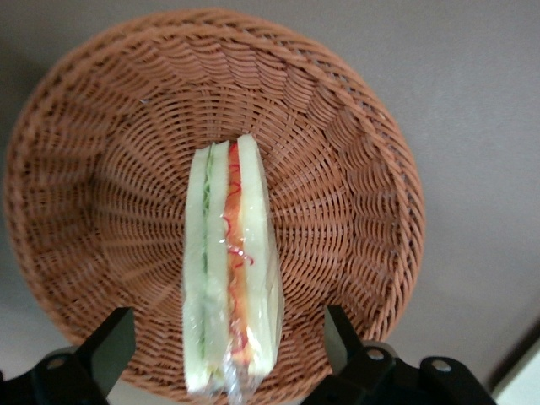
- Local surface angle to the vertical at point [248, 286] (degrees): 50
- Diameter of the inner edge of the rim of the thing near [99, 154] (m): 0.270
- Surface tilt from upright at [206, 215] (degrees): 46
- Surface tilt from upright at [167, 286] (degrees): 85
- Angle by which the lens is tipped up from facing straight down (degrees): 17
